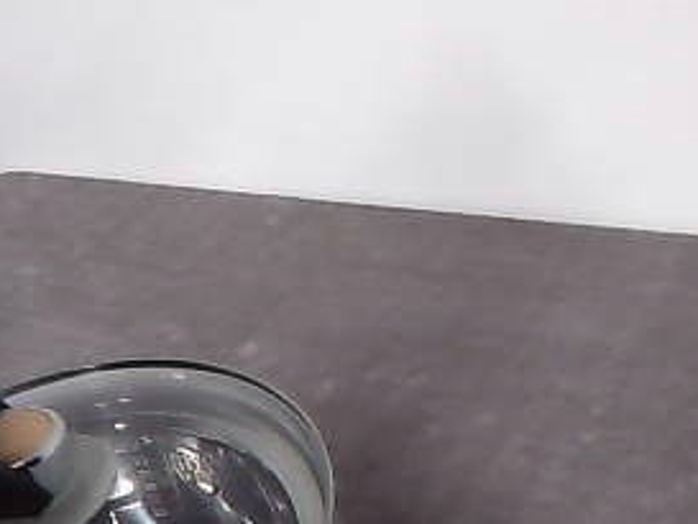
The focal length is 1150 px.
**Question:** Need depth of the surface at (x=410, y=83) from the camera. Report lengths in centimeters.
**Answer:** Around 87.6 cm.

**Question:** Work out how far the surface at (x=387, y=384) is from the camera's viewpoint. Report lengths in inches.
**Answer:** About 29.5 in from the camera.

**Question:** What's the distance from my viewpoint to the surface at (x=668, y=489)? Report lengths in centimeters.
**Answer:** Roughly 62.9 cm.

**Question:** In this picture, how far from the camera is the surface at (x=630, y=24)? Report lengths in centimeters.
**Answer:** The camera is 77.1 cm from the surface at (x=630, y=24).

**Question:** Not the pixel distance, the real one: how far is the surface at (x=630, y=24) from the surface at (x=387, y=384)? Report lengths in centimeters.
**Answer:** ~28.9 cm

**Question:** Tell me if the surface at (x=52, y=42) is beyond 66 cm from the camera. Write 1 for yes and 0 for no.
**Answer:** 1

